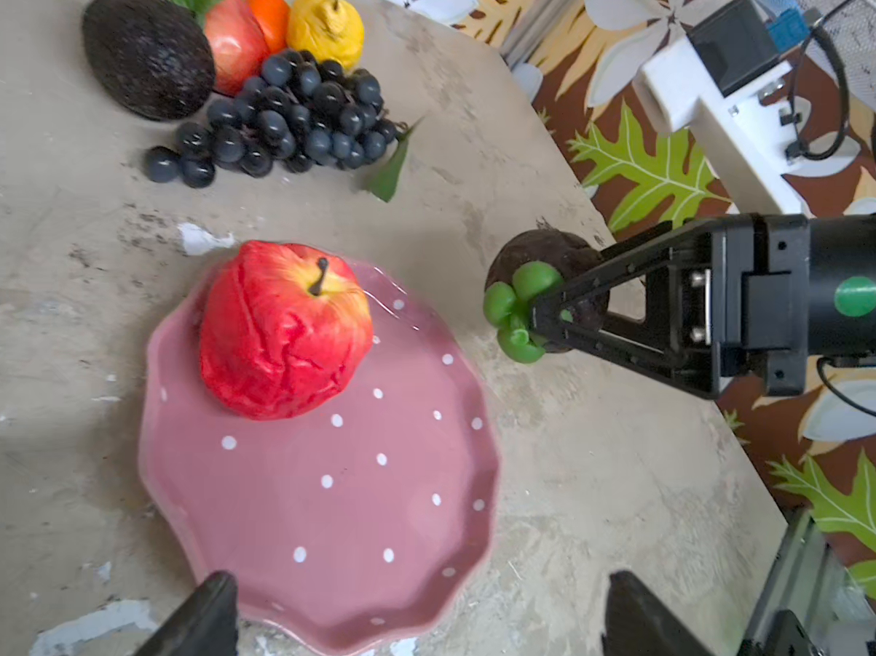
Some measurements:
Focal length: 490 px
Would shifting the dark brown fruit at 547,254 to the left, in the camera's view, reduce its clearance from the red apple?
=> Yes
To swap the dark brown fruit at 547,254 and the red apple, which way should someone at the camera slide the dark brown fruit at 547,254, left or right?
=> Left
